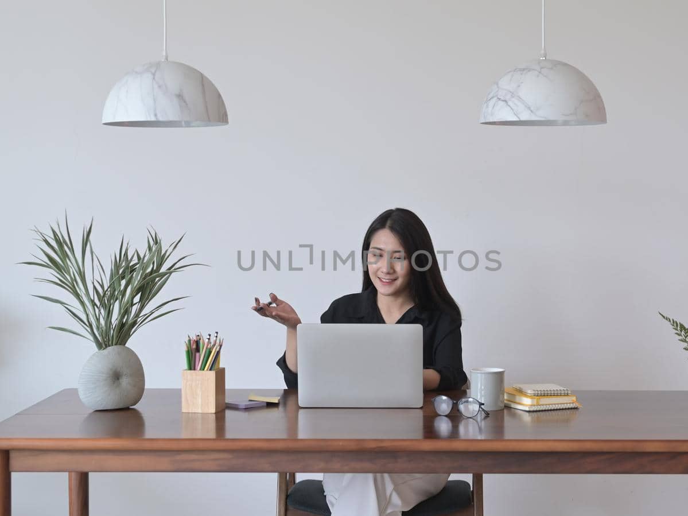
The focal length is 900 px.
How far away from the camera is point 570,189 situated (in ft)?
12.7

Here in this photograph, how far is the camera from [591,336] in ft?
12.9

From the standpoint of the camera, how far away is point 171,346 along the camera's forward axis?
158 inches

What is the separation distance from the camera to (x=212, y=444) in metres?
2.14

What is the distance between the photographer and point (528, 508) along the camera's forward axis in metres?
3.96

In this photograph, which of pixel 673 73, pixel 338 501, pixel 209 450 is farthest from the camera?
pixel 673 73

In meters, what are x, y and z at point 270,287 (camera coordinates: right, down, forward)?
(-0.32, 0.13, 3.99)

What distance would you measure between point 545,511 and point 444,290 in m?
1.35

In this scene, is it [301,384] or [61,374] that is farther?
[61,374]

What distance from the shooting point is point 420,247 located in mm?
3182

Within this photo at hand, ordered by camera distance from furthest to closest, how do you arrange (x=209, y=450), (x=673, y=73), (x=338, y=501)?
(x=673, y=73), (x=338, y=501), (x=209, y=450)

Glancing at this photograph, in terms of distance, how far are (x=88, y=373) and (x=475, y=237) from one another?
196cm

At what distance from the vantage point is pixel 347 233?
13.0 ft

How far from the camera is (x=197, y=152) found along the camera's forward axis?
3969mm

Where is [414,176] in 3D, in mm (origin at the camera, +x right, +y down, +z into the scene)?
(305, -355, 3917)

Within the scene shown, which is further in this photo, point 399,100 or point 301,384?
point 399,100

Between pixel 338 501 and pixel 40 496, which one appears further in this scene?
pixel 40 496

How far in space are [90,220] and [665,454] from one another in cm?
274

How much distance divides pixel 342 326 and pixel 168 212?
172 centimetres

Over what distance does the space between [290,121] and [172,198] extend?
62 centimetres

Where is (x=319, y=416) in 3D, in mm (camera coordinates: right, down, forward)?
(-64, 422, 2403)

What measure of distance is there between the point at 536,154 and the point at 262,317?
1.40 meters

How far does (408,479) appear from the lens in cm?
265
